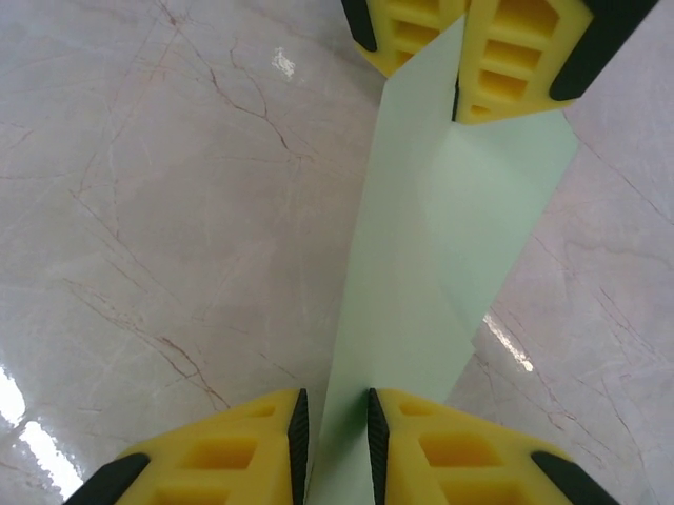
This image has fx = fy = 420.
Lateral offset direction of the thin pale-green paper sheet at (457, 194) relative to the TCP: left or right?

right

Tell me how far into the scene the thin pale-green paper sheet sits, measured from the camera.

5.1 inches

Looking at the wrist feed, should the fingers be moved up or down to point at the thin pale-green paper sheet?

up

